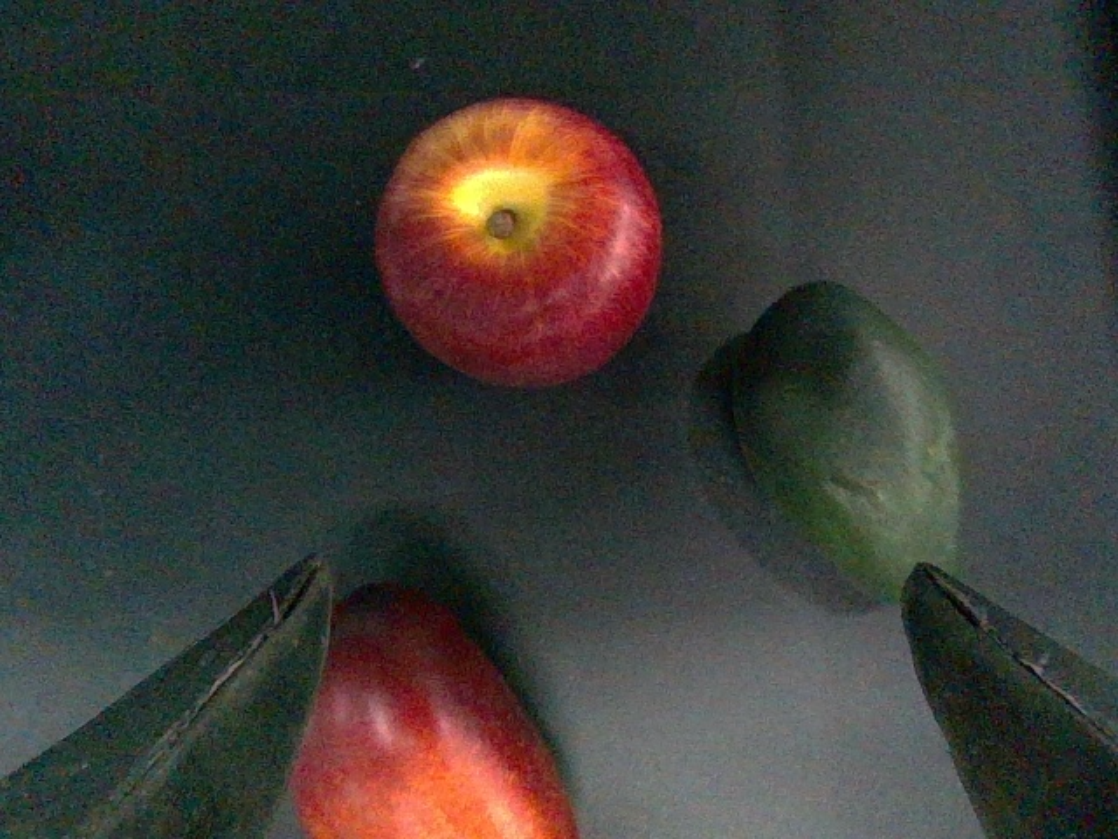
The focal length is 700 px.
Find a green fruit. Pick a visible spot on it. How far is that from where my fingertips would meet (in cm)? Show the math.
Where the fingertips would meet: at (614, 584), depth ≈ 10.0 cm
Green fruit: at (848, 437), depth ≈ 18.6 cm
Forward = object depth - fingertip depth = 18.6 - 10.0 = 8.6 cm
Right of the fingertips ≈ 7.0 cm
Down from the fingertips ≈ -2.0 cm
Straight-line distance = √(forward² + right² + down²) = √(8.6² + 7.0² + (-2.0)²) = 11.3 cm
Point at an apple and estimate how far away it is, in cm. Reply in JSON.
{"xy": [517, 238], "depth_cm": 17.4}
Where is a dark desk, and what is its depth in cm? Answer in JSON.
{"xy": [175, 401], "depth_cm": 23.3}
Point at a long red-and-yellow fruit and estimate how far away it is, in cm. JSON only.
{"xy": [430, 728], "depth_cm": 17.7}
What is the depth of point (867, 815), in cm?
21.4
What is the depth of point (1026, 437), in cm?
23.0
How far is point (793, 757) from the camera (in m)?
0.216
